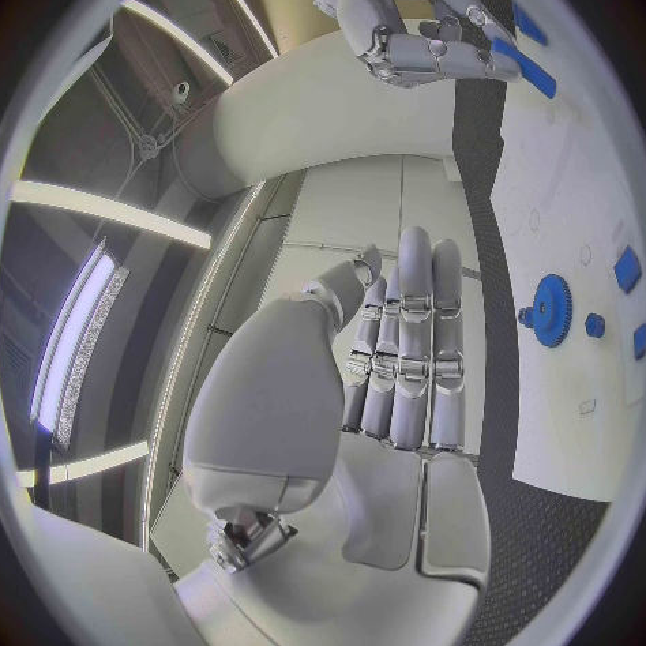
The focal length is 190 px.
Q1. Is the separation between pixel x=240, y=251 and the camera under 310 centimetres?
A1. Yes.

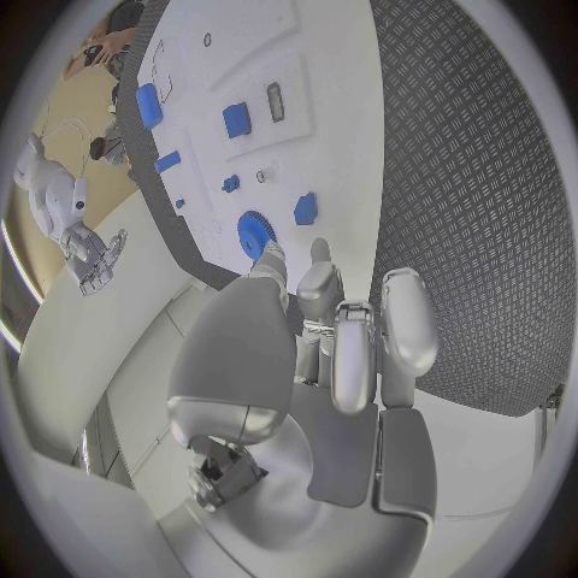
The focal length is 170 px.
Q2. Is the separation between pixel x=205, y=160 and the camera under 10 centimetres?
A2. No.

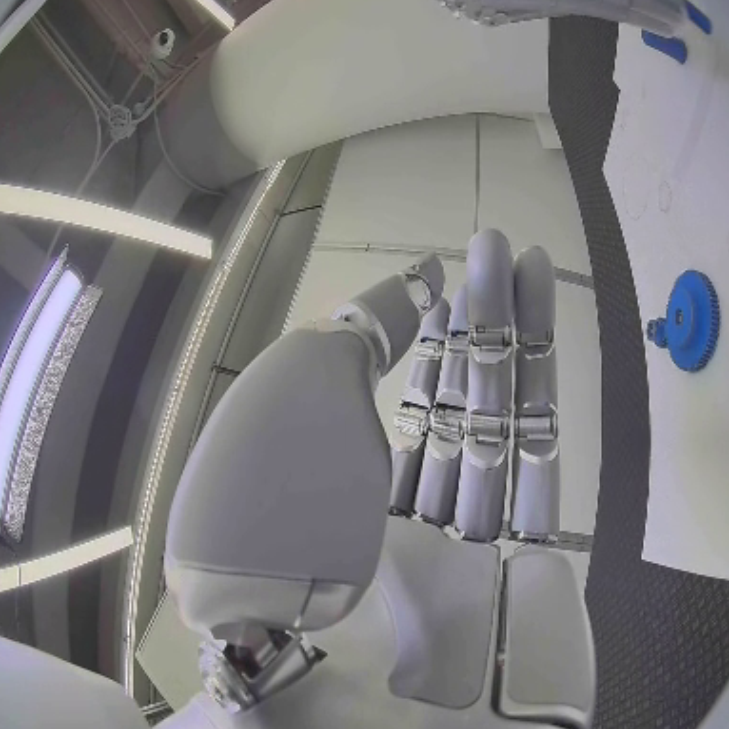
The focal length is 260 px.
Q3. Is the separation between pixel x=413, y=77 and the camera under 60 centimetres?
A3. No.

